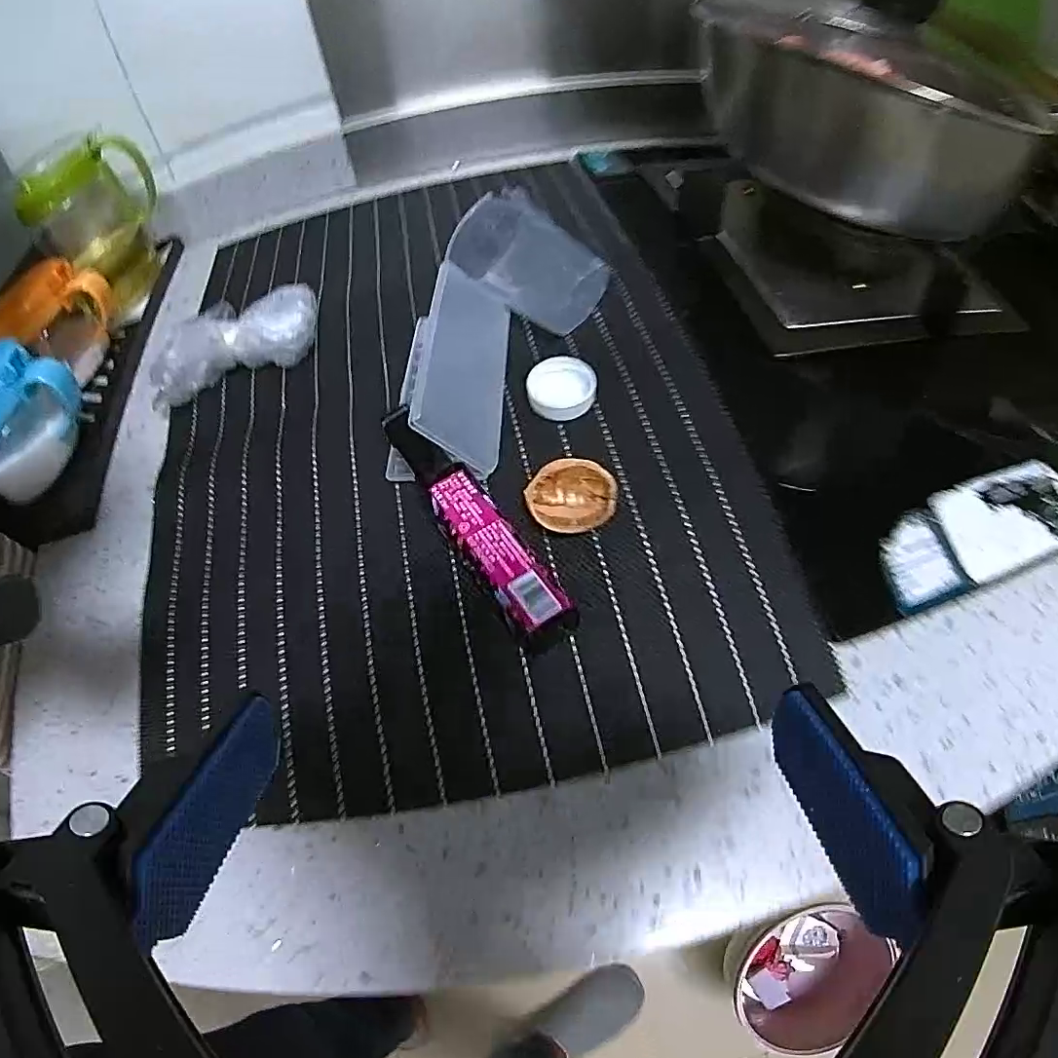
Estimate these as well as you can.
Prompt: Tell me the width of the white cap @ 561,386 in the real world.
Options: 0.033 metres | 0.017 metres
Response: 0.033 metres

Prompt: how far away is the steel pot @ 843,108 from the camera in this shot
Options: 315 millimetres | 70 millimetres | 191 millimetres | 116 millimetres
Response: 191 millimetres

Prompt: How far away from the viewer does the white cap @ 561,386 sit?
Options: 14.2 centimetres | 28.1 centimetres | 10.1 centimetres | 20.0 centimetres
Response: 28.1 centimetres

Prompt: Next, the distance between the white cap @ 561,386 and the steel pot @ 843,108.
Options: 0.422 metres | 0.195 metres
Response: 0.195 metres

